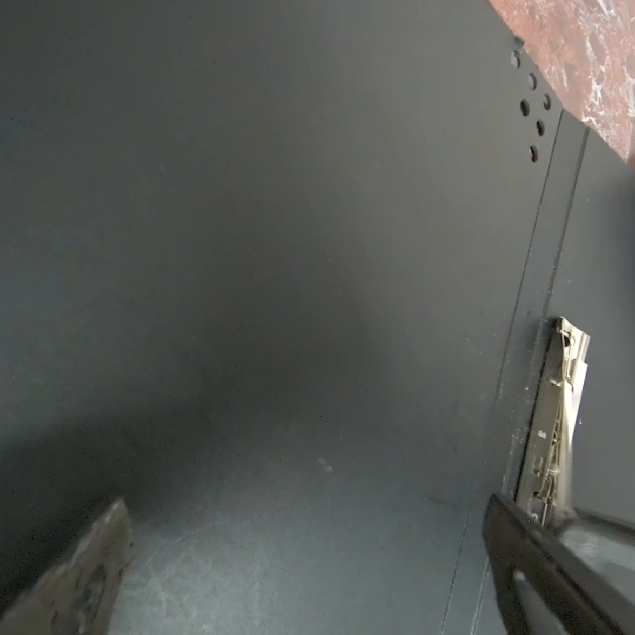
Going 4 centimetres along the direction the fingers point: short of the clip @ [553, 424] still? yes
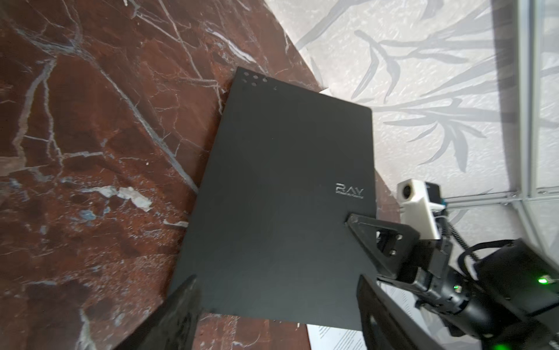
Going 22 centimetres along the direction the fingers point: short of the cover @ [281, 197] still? no
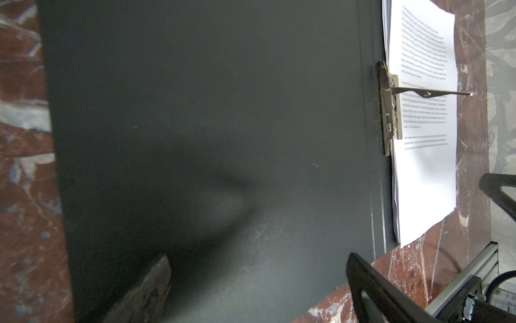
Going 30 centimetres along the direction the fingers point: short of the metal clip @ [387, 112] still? no
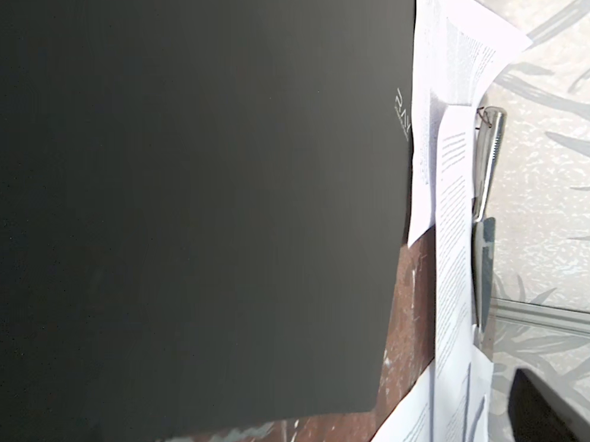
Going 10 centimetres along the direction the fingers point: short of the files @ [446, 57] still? yes
